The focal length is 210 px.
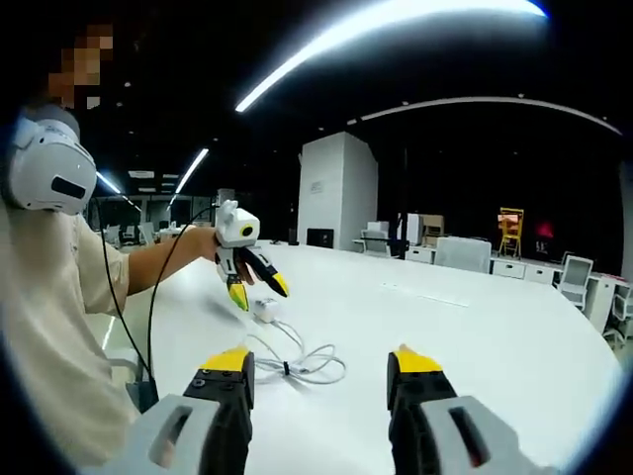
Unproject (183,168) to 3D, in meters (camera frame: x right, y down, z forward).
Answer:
(-3.618, -2.188, 4.409)

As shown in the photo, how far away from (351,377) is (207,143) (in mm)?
4595

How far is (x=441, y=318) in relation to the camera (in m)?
0.358

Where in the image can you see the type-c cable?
(296, 366)

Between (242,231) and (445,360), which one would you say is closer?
(445,360)

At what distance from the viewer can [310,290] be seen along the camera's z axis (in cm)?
53.5

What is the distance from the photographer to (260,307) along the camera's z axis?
0.333 meters

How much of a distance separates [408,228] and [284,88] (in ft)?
7.910

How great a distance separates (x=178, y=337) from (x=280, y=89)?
288.0 centimetres

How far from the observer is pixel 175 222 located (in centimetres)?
489.4

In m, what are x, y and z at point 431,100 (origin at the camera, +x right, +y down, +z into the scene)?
(1.395, -1.872, 1.821)

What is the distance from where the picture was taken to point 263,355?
23.6 cm

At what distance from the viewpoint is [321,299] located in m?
0.468

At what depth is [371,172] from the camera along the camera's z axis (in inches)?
138.50

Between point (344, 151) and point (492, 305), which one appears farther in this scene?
point (344, 151)

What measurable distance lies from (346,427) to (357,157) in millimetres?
3560

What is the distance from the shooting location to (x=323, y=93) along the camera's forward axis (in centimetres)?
214.9

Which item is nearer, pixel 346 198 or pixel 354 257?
pixel 354 257
